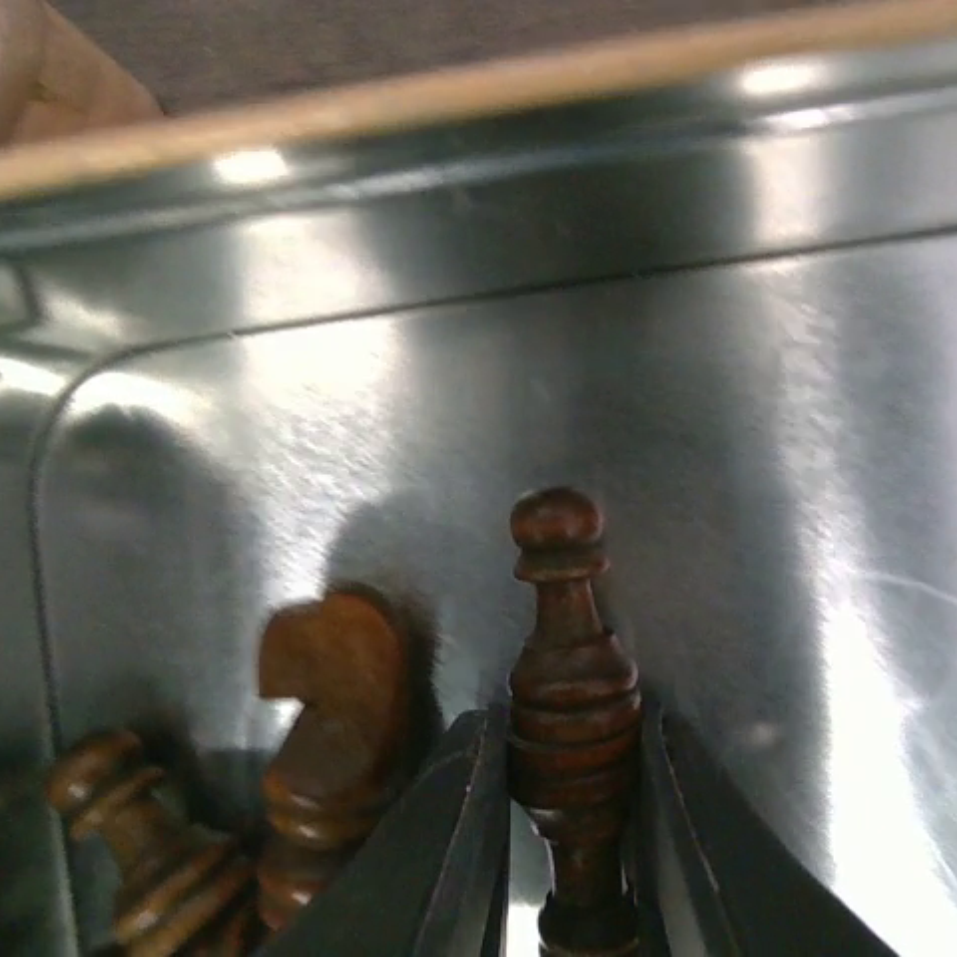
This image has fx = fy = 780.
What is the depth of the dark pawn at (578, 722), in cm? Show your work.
True span ≈ 1.5 cm
Opposite edges: (511, 722), (639, 723)
Span in the image = √((639 − 511)² + (723 − 722)²) = 128 px
Distance = focal length × true span ÷ span in the image = 780 × 1.5 ÷ 128 = 9.1 cm
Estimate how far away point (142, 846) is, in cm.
10.0
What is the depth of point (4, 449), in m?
0.10
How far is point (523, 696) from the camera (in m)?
0.09
